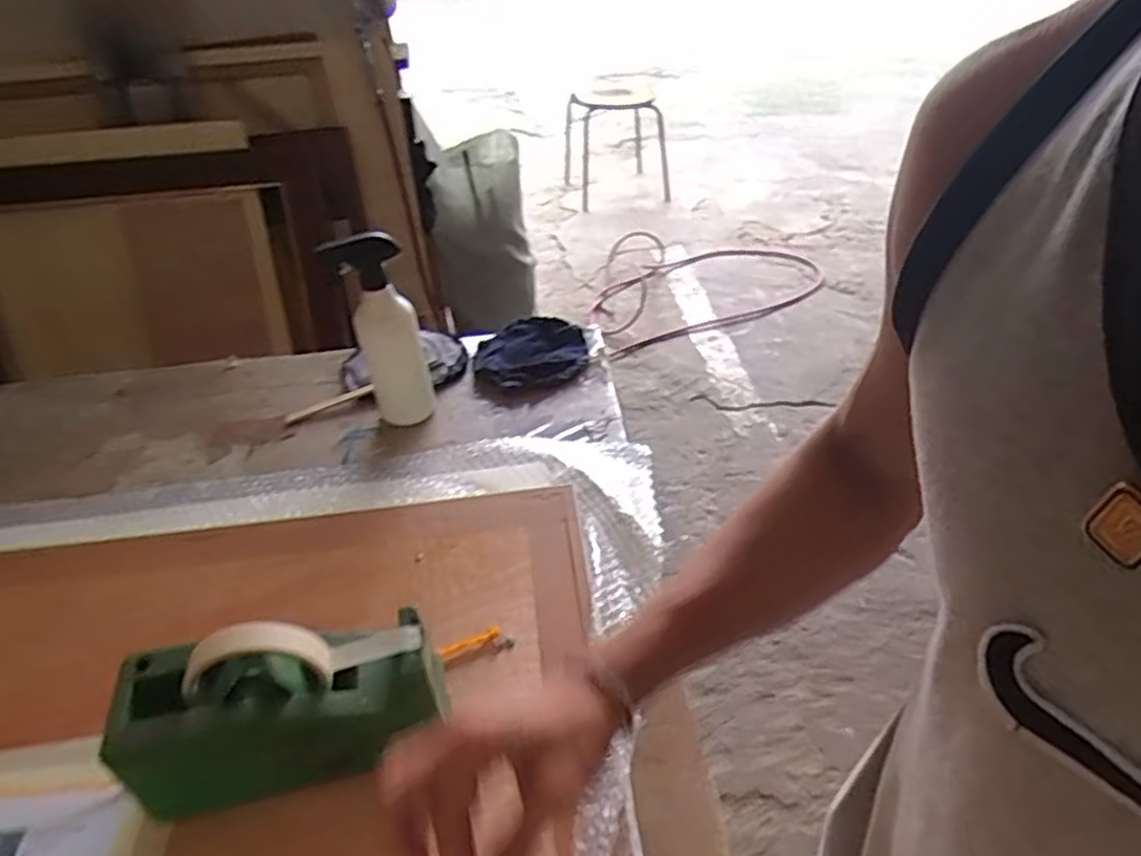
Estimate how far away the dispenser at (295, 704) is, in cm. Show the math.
Edges: (99, 750), (444, 673)
Real size ≈ 23.9 cm
Size in pixels = √((444 - 99)² + (750 - 673)²) = 353 px
Focal length ≈ 720 px
Depth = focal length × real size / size in pixels = 720 × 23.9 / 353 = 48.7 cm
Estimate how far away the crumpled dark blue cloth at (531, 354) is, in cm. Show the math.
Edges: (472, 366), (588, 343)
Real size ≈ 16.0 cm
Size in pixels = √((588 - 472)² + (366 - 343)²) = 118 px
Depth = focal length × real size / size in pixels = 720 × 16.0 / 118 = 97.6 cm
